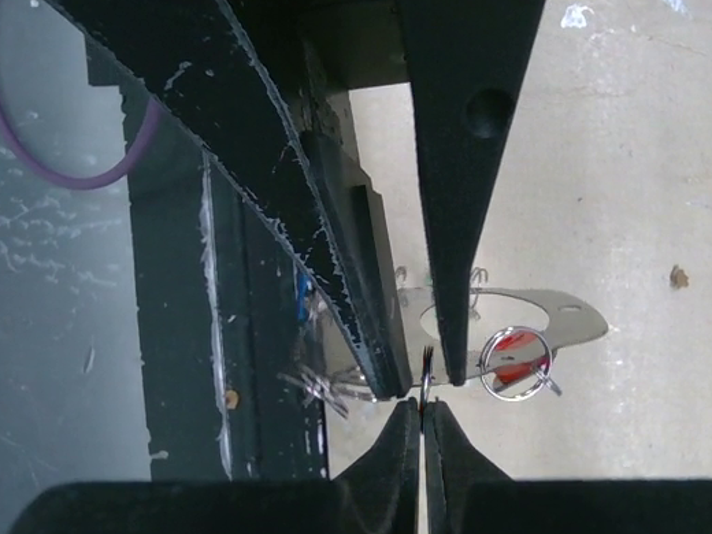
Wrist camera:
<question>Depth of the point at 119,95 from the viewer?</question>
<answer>about 38.7 cm</answer>
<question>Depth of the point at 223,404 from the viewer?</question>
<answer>about 39.5 cm</answer>
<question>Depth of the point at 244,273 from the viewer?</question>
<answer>about 39.3 cm</answer>
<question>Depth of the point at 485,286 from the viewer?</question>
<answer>about 39.2 cm</answer>
